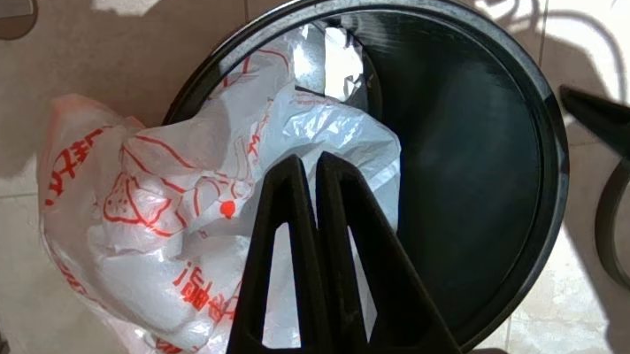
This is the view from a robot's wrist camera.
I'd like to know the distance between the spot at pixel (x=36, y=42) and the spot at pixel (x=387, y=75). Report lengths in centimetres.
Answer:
Around 34.0 cm
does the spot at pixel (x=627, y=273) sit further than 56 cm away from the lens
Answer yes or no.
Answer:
Yes
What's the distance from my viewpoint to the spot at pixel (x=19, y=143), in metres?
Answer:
Around 0.554 m
